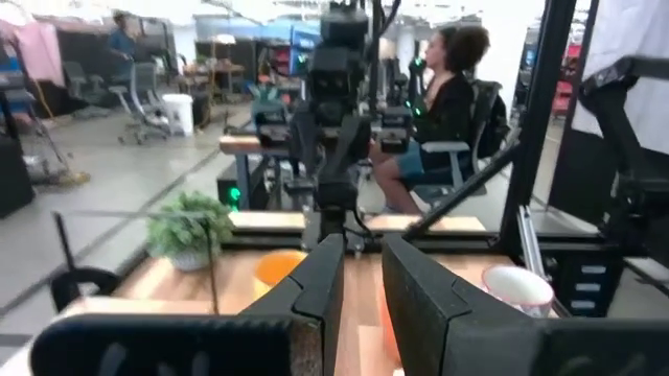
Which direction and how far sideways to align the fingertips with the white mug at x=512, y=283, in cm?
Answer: Right by 22.0 centimeters.
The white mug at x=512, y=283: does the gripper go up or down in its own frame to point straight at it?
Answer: Down.
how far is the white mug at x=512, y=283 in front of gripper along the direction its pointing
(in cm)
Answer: 27.8 centimeters.
